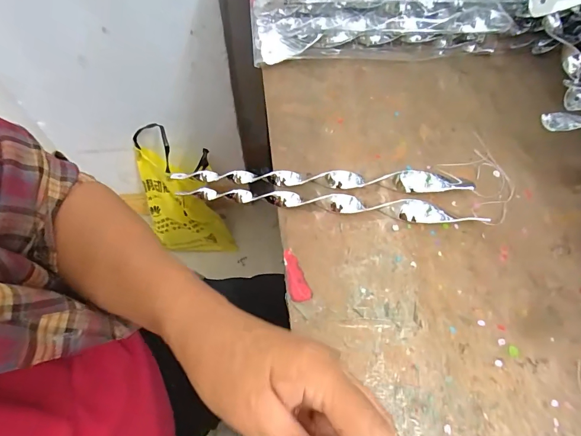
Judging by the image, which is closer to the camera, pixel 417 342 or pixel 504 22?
pixel 417 342

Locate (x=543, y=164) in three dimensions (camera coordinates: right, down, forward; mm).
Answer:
(263, -55, 385)

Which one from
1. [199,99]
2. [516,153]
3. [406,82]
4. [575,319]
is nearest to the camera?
[575,319]

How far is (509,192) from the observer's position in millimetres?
366

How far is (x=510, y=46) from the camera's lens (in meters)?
0.477

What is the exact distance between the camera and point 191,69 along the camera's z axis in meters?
0.726

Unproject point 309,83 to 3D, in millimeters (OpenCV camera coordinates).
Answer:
(22, -164, 438)

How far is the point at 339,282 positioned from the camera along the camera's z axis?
0.315m

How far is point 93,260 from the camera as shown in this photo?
256 mm

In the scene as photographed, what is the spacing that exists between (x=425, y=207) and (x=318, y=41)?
25.3cm

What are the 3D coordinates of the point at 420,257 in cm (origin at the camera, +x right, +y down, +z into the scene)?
(11.7, 3.6, 32.9)

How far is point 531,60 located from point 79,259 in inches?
21.72

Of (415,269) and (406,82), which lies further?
(406,82)

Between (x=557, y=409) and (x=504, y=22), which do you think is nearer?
(x=557, y=409)

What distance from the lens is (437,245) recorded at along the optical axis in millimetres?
335

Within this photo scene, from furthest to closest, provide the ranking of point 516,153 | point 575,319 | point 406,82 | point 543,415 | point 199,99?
point 199,99
point 406,82
point 516,153
point 575,319
point 543,415

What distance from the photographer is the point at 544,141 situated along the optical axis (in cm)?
39.6

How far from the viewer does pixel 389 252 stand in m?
0.330

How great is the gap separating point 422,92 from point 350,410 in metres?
0.373

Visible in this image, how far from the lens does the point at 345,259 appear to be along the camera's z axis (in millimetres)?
326

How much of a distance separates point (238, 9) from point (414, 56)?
0.482m

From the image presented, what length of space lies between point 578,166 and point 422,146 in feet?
0.511

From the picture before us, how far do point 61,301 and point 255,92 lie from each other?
2.876 ft
